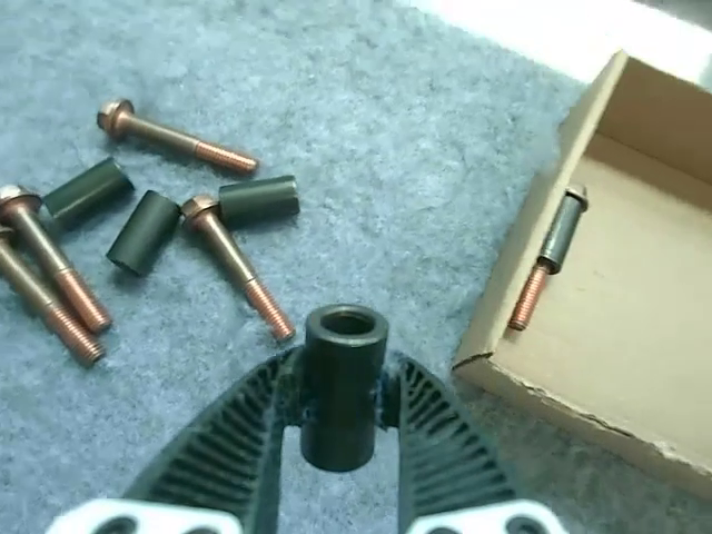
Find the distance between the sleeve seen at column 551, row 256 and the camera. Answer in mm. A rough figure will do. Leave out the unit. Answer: 221
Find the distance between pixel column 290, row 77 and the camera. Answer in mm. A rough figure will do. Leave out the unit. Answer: 260
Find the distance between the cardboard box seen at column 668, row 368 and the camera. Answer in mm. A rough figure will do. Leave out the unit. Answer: 227
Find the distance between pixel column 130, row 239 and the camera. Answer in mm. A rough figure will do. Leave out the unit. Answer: 212
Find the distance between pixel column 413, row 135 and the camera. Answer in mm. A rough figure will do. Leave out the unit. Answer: 256
